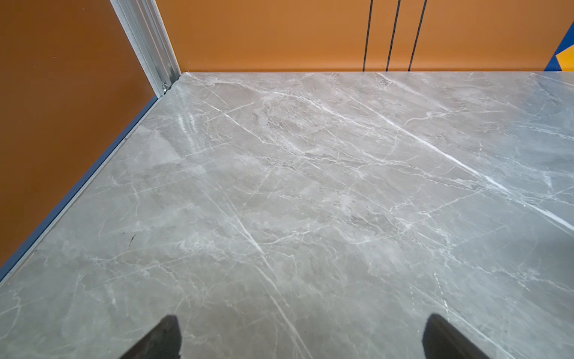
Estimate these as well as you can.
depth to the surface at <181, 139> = 0.303 meters.
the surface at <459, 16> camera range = 0.348 meters.
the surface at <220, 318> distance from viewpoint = 0.167 meters.
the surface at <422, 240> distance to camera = 0.186 meters.
